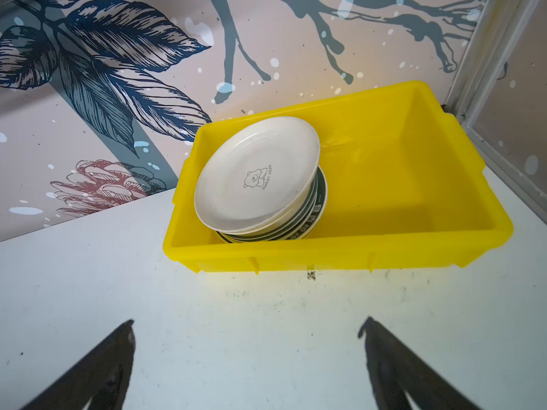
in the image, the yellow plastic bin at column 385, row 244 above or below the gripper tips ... above
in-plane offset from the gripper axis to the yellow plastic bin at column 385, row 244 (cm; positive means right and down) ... (13.5, 5.0)
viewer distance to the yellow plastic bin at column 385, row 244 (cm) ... 22.6
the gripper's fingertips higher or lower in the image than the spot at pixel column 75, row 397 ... higher
